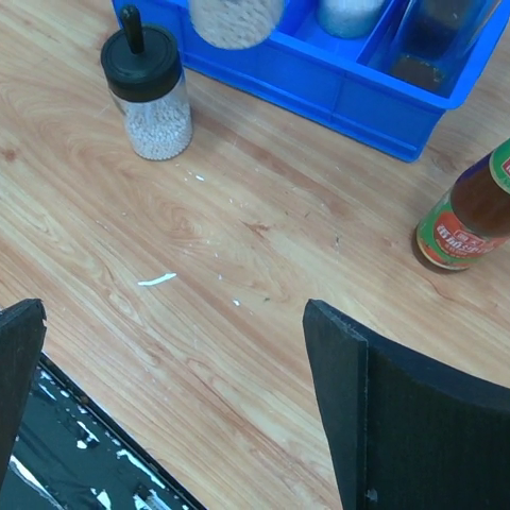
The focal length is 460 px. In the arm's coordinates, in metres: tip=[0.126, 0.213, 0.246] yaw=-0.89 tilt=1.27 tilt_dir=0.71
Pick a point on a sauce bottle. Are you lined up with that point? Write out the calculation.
Sauce bottle: pixel (508, 186)
Where the gripper would land, going straight down: (214, 391)
Error right in the picture ≈ 0.181 m
Error up in the picture ≈ 0.100 m
Picture right, in the arm's axes = (cos(yaw), sin(yaw)) = (cos(-0.89), sin(-0.89)) = (0.629, -0.777)
Picture up, in the arm's axes = (-sin(yaw), cos(yaw)) = (0.777, 0.629)
Move = error right · picture right + error up · picture up = 0.181 · (0.629, -0.777) + 0.100 · (0.777, 0.629) = (0.192, -0.078) m
New position = tip + move = (0.126, 0.213) + (0.192, -0.078) = (0.318, 0.135) m
Distance to move = √(0.192² + (-0.078)²) = 0.207 m
Lined up (within 0.02 m)? 0.207 ≥ 0.02, so no
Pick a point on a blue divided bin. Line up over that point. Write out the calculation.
Blue divided bin: pixel (305, 69)
Where the gripper would land, going straight down: (214, 391)
Error right in the picture ≈ 0.087 m
Error up in the picture ≈ 0.259 m
Picture right, in the arm's axes = (cos(yaw), sin(yaw)) = (cos(-0.89), sin(-0.89)) = (0.629, -0.777)
Picture up, in the arm's axes = (-sin(yaw), cos(yaw)) = (0.777, 0.629)
Move = error right · picture right + error up · picture up = 0.087 · (0.629, -0.777) + 0.259 · (0.777, 0.629) = (0.256, 0.095) m
New position = tip + move = (0.126, 0.213) + (0.256, 0.095) = (0.382, 0.308) m
Distance to move = √(0.256² + 0.095²) = 0.273 m
Lined up to begin with (within 0.02 m)? 0.273 ≥ 0.02, so no
